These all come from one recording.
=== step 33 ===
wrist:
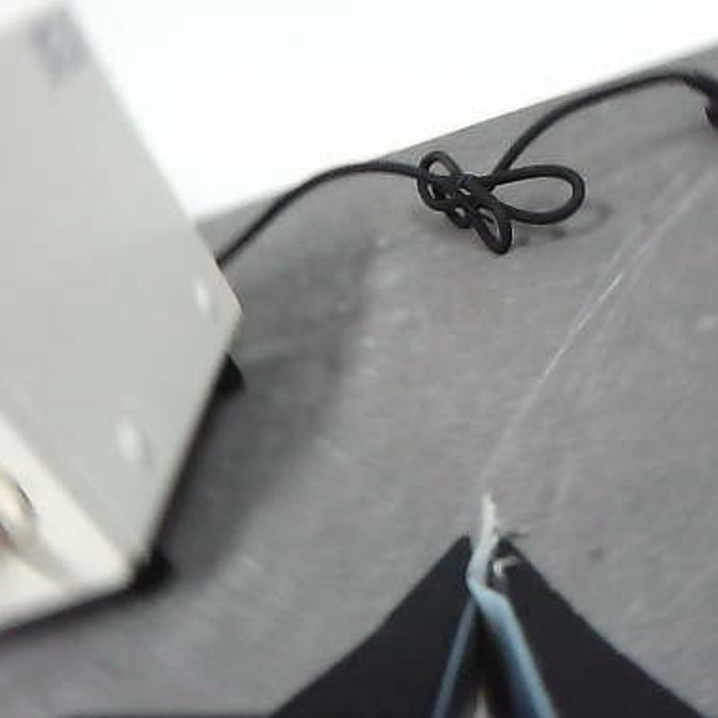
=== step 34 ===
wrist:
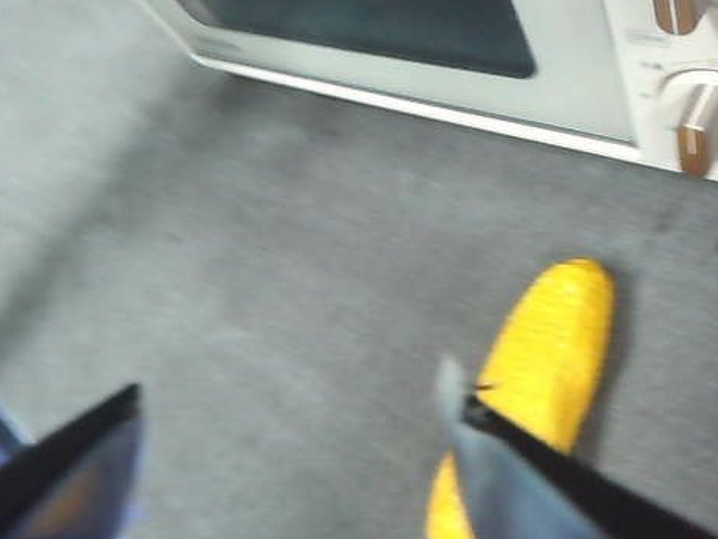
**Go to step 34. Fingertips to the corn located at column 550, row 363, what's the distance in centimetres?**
My estimate: 17.1 cm.

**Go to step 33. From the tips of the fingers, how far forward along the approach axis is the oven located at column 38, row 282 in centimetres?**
Looks like 19.8 cm.

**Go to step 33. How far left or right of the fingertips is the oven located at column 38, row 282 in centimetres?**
I'd say 16.6 cm left.

